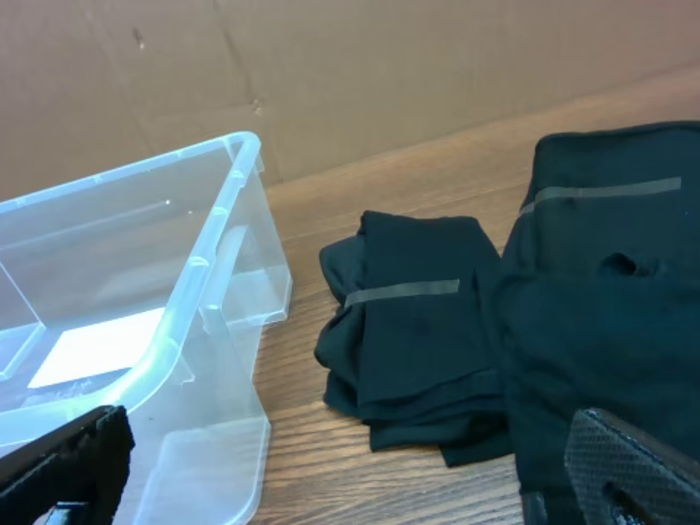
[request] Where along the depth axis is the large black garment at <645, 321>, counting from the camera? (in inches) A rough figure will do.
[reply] approximately 9 inches
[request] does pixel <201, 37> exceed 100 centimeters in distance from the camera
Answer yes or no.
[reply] no
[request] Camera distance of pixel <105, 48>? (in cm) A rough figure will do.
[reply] approximately 54 centimeters
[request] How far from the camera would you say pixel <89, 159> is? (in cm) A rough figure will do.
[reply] approximately 61 centimeters
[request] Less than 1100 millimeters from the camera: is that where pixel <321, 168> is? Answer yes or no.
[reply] yes
